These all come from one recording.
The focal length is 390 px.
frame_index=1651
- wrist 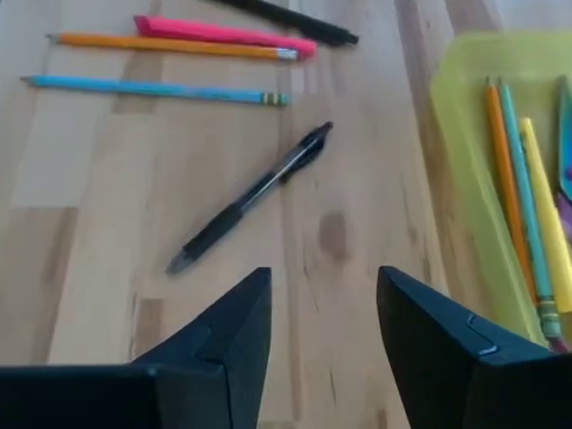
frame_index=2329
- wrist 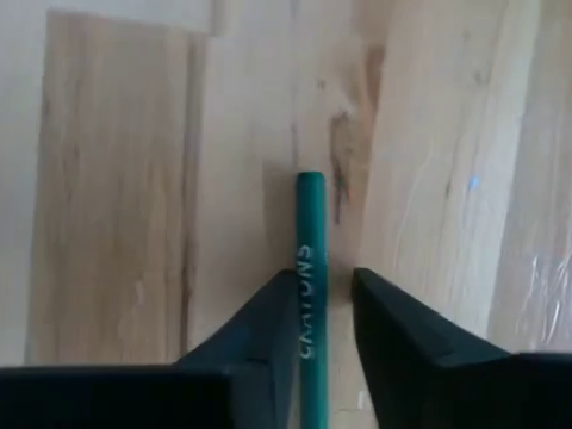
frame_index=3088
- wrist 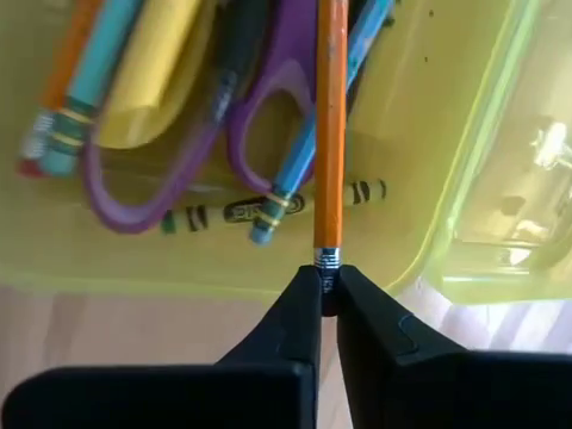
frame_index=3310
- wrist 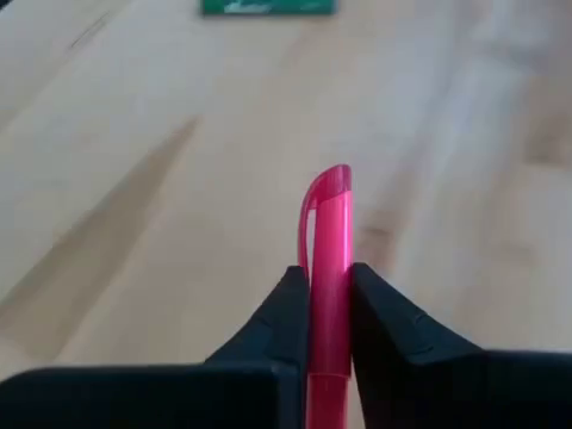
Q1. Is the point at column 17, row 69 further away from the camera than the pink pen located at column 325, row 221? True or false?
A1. true

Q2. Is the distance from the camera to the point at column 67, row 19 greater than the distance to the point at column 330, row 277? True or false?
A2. true

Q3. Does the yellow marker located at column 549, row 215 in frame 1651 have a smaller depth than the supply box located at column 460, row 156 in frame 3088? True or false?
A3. false

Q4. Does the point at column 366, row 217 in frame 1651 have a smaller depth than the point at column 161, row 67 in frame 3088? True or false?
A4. false

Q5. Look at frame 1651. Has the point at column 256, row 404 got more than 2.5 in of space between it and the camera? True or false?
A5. true

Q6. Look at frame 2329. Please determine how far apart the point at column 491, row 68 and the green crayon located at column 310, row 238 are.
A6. ~2.6 in

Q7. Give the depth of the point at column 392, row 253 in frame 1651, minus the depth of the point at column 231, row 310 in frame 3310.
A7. 3.6 in

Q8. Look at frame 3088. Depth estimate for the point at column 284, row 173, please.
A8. ~5.1 in

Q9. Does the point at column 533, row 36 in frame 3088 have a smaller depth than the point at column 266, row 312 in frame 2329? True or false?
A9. false

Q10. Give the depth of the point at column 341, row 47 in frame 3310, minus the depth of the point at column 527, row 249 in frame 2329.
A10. 3.5 in

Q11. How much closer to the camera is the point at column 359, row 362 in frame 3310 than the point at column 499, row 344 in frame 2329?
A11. 1.1 in

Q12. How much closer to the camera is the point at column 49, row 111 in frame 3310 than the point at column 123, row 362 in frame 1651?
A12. 1.2 in

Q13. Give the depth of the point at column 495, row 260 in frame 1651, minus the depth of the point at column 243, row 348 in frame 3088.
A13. 5.9 in

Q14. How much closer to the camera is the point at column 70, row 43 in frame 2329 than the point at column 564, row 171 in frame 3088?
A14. 4.1 in

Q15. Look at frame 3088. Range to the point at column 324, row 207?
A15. ~3.9 in

